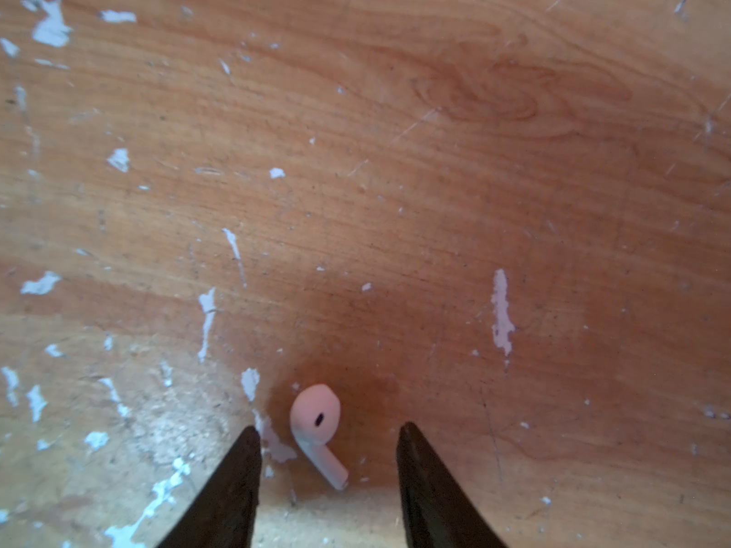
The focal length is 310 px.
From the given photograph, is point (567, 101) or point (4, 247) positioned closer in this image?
point (4, 247)

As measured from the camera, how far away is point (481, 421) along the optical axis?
0.385 ft

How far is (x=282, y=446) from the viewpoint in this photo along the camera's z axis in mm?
103

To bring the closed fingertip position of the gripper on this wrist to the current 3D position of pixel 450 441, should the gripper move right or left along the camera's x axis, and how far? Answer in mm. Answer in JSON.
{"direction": "right", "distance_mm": 42}

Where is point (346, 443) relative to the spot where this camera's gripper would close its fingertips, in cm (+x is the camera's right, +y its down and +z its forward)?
(0.5, 0.7, 1.3)

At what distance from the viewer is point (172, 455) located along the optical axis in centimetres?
9.7

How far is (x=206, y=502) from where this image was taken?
63 mm

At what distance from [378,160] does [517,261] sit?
0.061 meters

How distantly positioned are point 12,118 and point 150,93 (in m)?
0.044

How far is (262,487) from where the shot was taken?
4.04 inches

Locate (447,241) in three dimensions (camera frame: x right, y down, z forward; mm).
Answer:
(28, -11, 113)

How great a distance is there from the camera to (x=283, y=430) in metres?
0.103

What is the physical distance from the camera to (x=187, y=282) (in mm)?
96

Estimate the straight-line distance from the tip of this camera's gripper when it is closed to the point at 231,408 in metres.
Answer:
0.034

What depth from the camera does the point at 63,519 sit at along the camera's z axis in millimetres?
91

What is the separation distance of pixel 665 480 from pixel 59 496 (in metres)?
0.215

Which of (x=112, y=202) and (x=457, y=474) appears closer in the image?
(x=112, y=202)

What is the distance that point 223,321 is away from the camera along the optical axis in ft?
0.323

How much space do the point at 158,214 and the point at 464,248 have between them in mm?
105

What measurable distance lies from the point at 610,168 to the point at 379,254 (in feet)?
0.302

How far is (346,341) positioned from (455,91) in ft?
0.299

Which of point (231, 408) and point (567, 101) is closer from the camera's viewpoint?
point (231, 408)

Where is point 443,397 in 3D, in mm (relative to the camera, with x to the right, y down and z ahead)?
(27, 41, 114)

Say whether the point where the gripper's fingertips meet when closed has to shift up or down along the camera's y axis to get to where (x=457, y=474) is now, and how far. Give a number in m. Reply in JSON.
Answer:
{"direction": "down", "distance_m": 0.019}

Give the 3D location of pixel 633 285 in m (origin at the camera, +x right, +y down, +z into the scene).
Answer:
(0.099, 0.004, 0.127)
